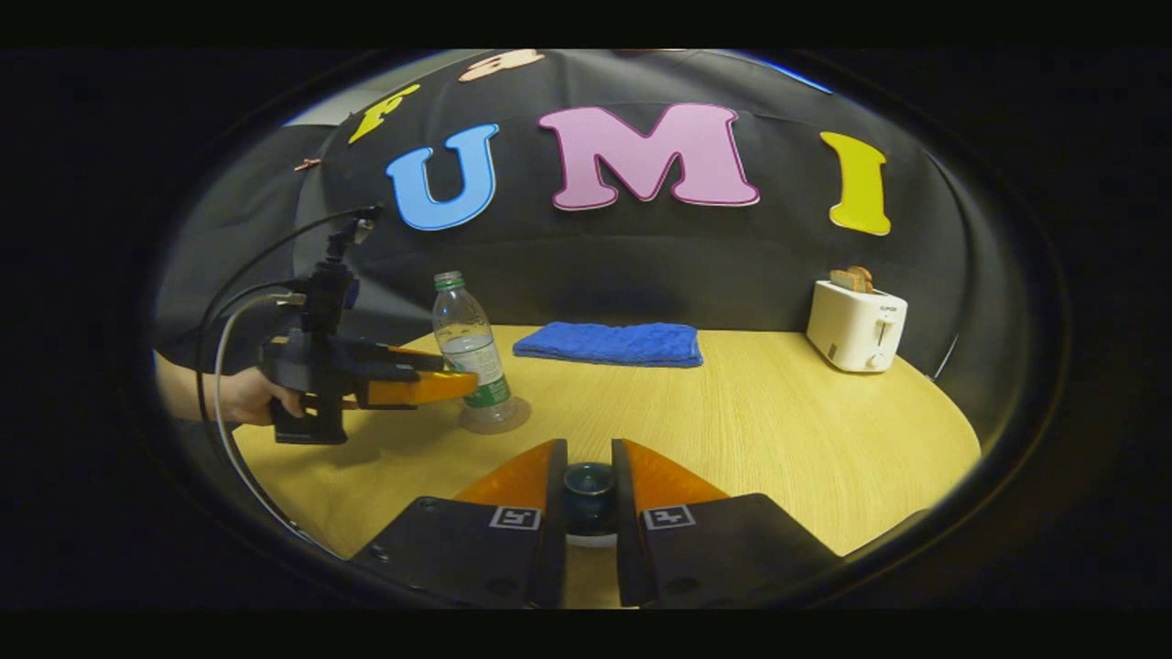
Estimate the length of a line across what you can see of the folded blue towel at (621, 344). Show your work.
Actual size: about 34.8 cm
Edge pixels: (517, 342), (699, 346)
Size in the image = sqrt((699 - 517)^2 + (346 - 342)^2) = 182 px
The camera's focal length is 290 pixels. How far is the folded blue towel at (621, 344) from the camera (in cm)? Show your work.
Distance from the camera = focal length * actual size / size in the image = 290 * 34.8 / 182 = 55.5 cm
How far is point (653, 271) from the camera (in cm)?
56.1
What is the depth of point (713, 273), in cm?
53.3
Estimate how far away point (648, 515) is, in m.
0.069
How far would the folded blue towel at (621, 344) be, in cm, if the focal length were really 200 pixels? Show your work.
Distance from the camera = focal length * actual size / size in the image = 200 * 34.8 / 182 = 38.2 cm
